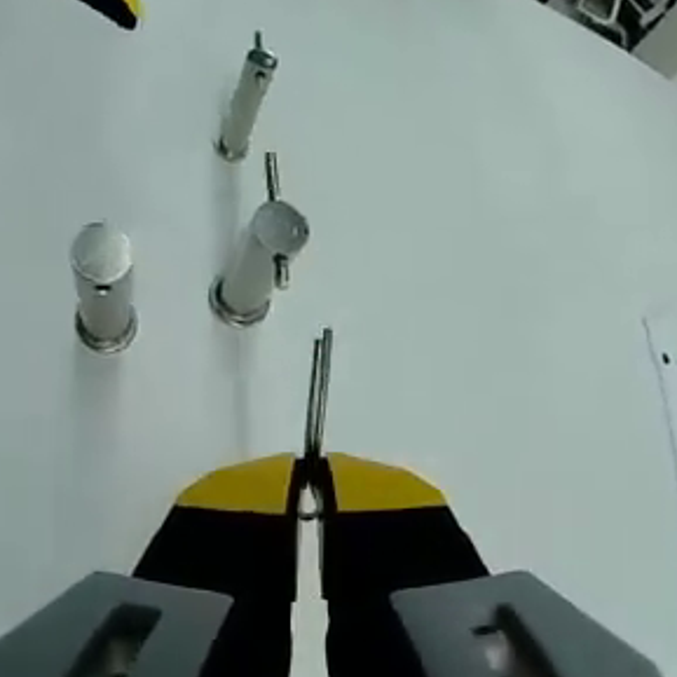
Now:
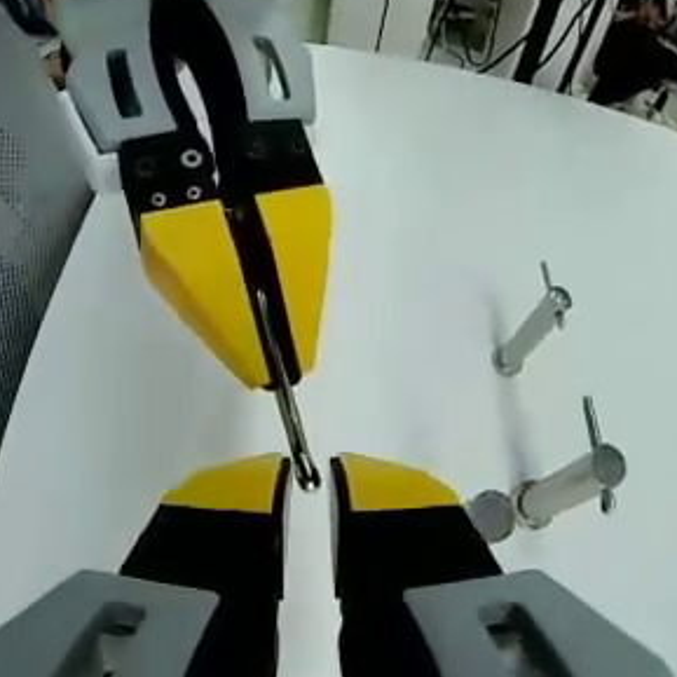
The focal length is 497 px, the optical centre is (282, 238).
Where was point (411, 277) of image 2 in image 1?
[141, 64]
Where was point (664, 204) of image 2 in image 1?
[482, 44]
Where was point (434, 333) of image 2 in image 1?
[152, 114]
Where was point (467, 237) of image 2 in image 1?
[218, 34]
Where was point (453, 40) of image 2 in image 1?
out of view
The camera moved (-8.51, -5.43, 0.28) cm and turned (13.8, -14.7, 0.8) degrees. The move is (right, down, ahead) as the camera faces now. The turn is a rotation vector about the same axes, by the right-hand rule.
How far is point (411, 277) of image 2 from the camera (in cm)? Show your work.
In image 1: (141, 64)
Lens distortion: too large to triangulate
Depth ~ 28.6 cm
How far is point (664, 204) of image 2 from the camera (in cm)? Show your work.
In image 1: (482, 44)
Lens distortion: too large to triangulate
Depth ~ 37.8 cm
